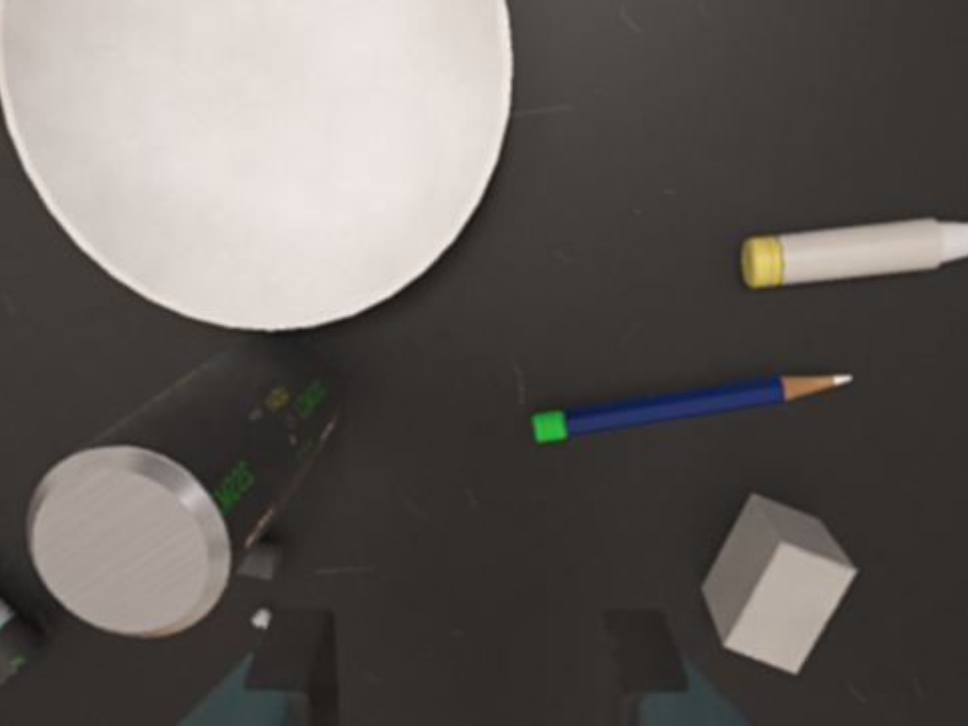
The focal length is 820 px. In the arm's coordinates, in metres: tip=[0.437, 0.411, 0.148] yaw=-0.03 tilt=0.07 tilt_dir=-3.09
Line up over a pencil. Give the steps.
Pencil: pixel (676, 406)
Going straight down, the gripper lands at: (507, 343)
Offset right in the image ≈ 0.065 m
Offset up in the image ≈ -0.021 m
Image right, in the arm's axes = (cos(yaw), sin(yaw)) = (cos(-0.03), sin(-0.03)) = (1.000, -0.030)
Image up, in the arm's axes = (-sin(yaw), cos(yaw)) = (0.030, 1.000)
Move = offset right * image right + offset up * image up = 0.065 * (1.000, -0.030) + (-0.021) * (0.030, 1.000) = (0.064, -0.023) m
Target = tip + move = (0.437, 0.411) + (0.064, -0.023) = (0.501, 0.388) m
Distance to move = sqrt(0.064^2 + (-0.023)^2) = 0.068 m
Lined up to begin with (within 0.02 m)? 0.068 >= 0.02, so no
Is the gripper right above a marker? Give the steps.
Marker: pixel (870, 249)
Going straight down, the gripper lands at: (507, 343)
Offset right in the image ≈ 0.126 m
Offset up in the image ≈ 0.040 m
Image right, in the arm's axes = (cos(yaw), sin(yaw)) = (cos(-0.03), sin(-0.03)) = (1.000, -0.030)
Image up, in the arm's axes = (-sin(yaw), cos(yaw)) = (0.030, 1.000)
Move = offset right * image right + offset up * image up = 0.126 * (1.000, -0.030) + 0.040 * (0.030, 1.000) = (0.127, 0.036) m
Target = tip + move = (0.437, 0.411) + (0.127, 0.036) = (0.564, 0.447) m
Distance to move = sqrt(0.127^2 + 0.036^2) = 0.132 m
Lined up (within 0.02 m)? 0.132 >= 0.02, so no
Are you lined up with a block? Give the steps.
Block: pixel (775, 583)
Going straight down, the gripper lands at: (507, 343)
Offset right in the image ≈ 0.097 m
Offset up in the image ≈ -0.076 m
Image right, in the arm's axes = (cos(yaw), sin(yaw)) = (cos(-0.03), sin(-0.03)) = (1.000, -0.030)
Image up, in the arm's axes = (-sin(yaw), cos(yaw)) = (0.030, 1.000)
Move = offset right * image right + offset up * image up = 0.097 * (1.000, -0.030) + (-0.076) * (0.030, 1.000) = (0.095, -0.079) m
Target = tip + move = (0.437, 0.411) + (0.095, -0.079) = (0.532, 0.332) m
Distance to move = sqrt(0.095^2 + (-0.079)^2) = 0.124 m
Lined up (within 0.02 m)? 0.124 >= 0.02, so no
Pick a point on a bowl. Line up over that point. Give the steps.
Bowl: pixel (257, 142)
Going straight down, the gripper lands at: (507, 343)
Offset right in the image ≈ -0.092 m
Offset up in the image ≈ 0.077 m
Image right, in the arm's axes = (cos(yaw), sin(yaw)) = (cos(-0.03), sin(-0.03)) = (1.000, -0.030)
Image up, in the arm's axes = (-sin(yaw), cos(yaw)) = (0.030, 1.000)
Move = offset right * image right + offset up * image up = -0.092 * (1.000, -0.030) + 0.077 * (0.030, 1.000) = (-0.090, 0.080) m
Target = tip + move = (0.437, 0.411) + (-0.090, 0.080) = (0.347, 0.491) m
Distance to move = sqrt((-0.090)^2 + 0.080^2) = 0.120 m
Lined up to begin with (within 0.02 m)? 0.120 >= 0.02, so no
